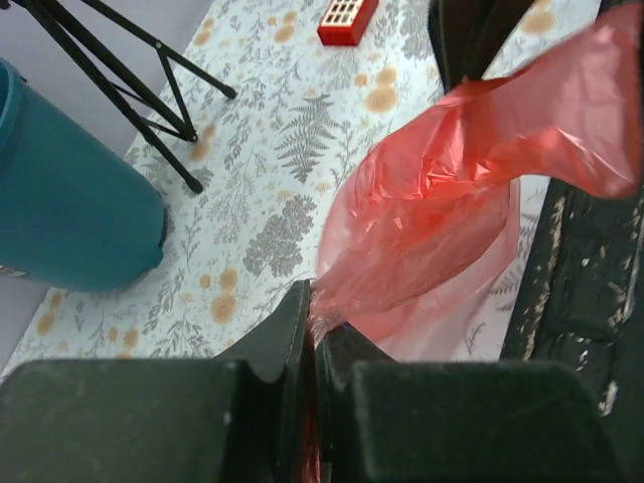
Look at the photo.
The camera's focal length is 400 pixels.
Question: I'm wondering how far the surface at 466,407 is from the surface at 145,45. (Unit: meters)
Answer: 0.886

Question: Does the surface at 145,45 lie beyond 1.3 m of the camera? (Y/N)
Answer: N

Question: Find the distance between the surface at 442,18 and the surface at 601,205. (Unit: meters)
Answer: 0.306

Question: Which one is more distant from the lens: the surface at 99,196 or the surface at 442,18?
Answer: surface at 99,196

Question: Let me know the depth of the surface at 601,205. (Unit: meters)
Answer: 0.406

